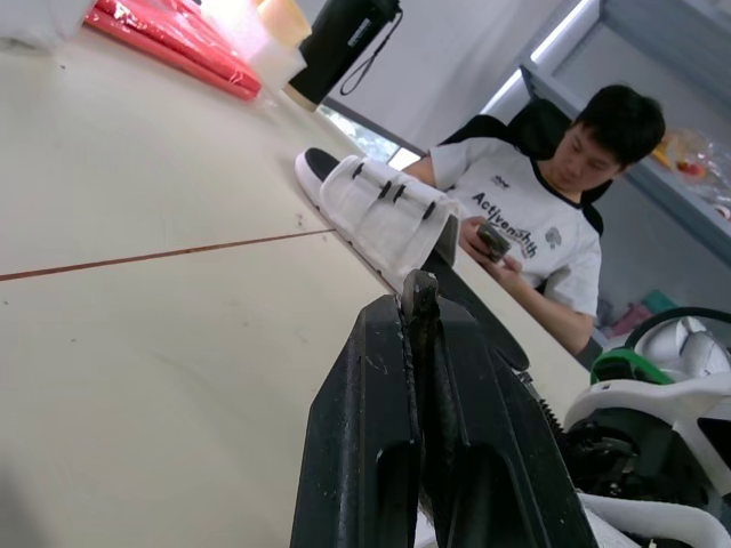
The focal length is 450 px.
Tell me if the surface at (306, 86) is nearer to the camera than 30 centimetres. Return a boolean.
False
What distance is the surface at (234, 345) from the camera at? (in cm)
The depth is 18.6 centimetres.
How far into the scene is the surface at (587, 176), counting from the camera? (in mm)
The camera is 1030 millimetres from the surface at (587, 176).
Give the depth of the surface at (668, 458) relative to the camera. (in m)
The camera is 0.165 metres from the surface at (668, 458).
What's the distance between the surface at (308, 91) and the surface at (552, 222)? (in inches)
~28.5 inches
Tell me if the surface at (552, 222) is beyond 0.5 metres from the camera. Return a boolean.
True
